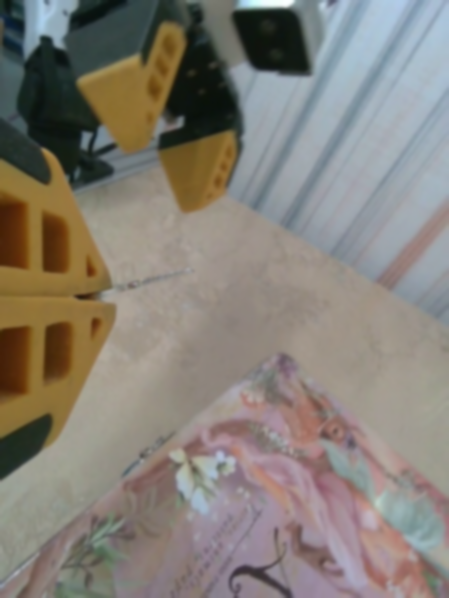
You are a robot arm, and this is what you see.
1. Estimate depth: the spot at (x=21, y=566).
13.4 centimeters.
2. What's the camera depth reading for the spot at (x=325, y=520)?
19.4 centimeters.
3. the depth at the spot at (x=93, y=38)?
17.8 centimeters.
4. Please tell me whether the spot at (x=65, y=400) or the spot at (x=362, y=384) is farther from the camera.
The spot at (x=362, y=384).
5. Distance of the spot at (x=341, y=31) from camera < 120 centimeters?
Yep.
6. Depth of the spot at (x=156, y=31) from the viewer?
17.1 centimeters.
